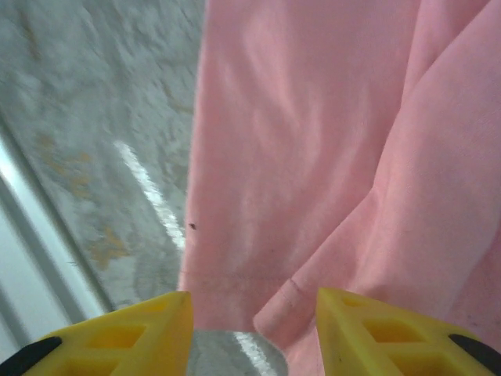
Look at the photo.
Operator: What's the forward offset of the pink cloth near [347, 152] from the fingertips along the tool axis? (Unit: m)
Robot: 0.050 metres
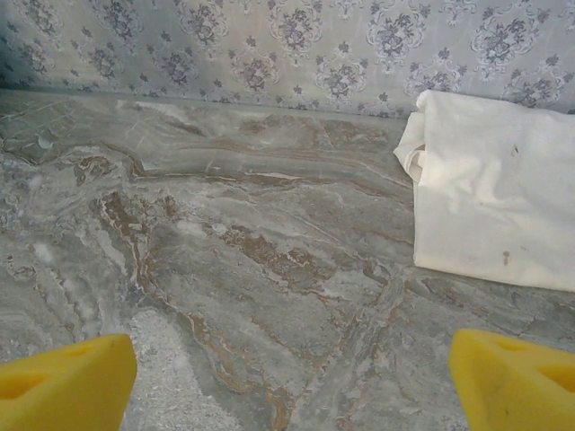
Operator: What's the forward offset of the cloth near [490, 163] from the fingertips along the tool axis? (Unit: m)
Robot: 0.291 metres
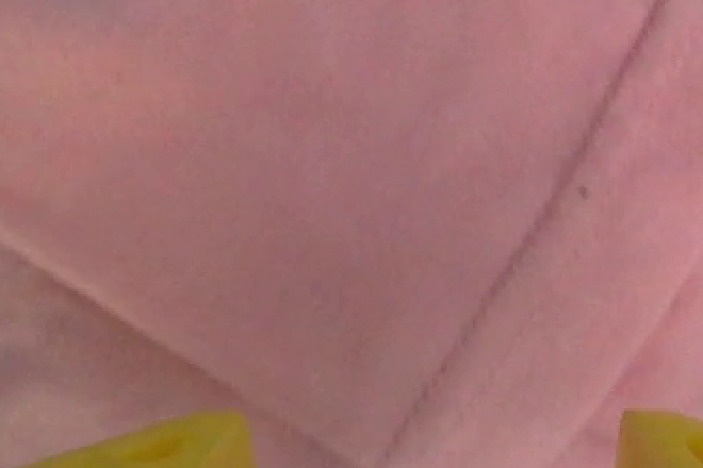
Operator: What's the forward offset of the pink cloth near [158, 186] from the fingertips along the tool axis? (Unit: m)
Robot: 0.034 metres
